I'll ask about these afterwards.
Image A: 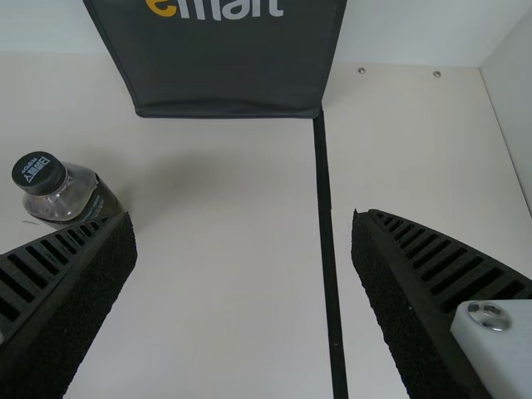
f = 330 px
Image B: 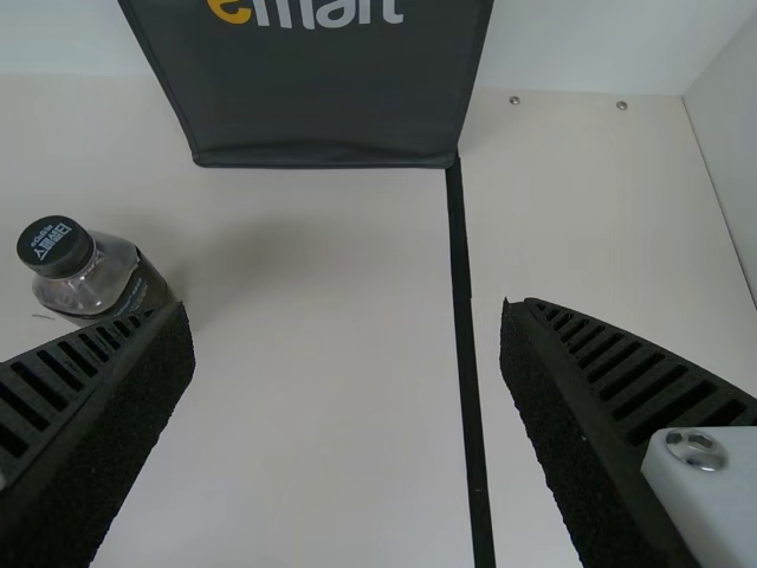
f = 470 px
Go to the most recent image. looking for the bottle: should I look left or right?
left

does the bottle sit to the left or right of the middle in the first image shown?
left

